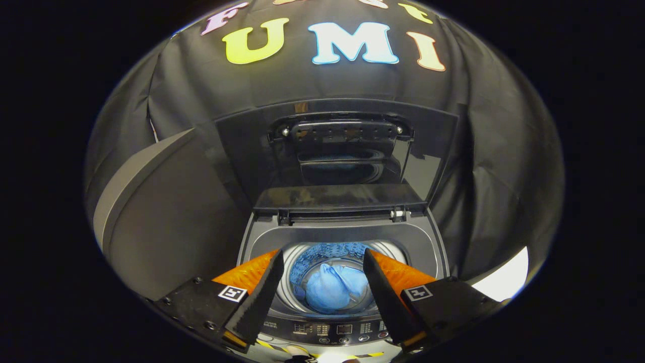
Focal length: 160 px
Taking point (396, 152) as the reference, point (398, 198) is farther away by 7.0 centimetres.
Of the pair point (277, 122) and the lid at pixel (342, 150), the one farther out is the lid at pixel (342, 150).
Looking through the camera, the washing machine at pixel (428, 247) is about 24.6 centimetres away.
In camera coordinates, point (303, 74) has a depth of 52.1 centimetres.
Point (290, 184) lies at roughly 27.3 centimetres from the camera.
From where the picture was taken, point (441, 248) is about 22.9 centimetres away.
